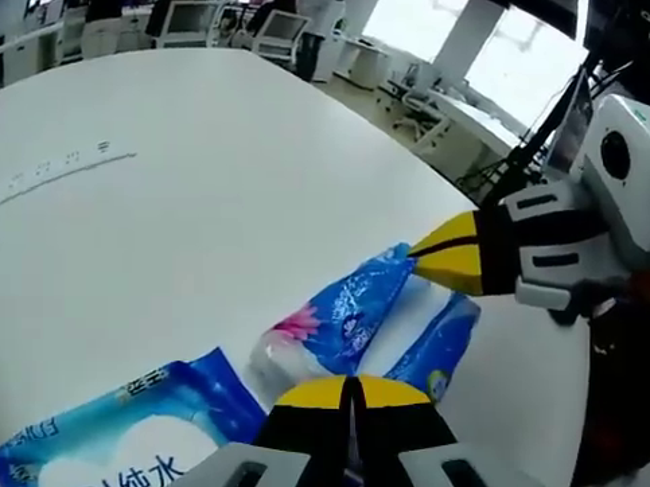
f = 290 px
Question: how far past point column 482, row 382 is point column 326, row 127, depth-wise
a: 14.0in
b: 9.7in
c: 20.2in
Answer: b

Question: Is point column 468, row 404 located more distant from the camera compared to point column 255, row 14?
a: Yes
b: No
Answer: b

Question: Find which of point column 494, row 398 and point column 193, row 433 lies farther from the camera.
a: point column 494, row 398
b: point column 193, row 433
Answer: a

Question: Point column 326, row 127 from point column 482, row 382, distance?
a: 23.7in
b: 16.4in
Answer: b

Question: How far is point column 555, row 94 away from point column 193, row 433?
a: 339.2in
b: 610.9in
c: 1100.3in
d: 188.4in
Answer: d

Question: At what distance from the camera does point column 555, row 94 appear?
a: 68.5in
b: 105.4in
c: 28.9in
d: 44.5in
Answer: b

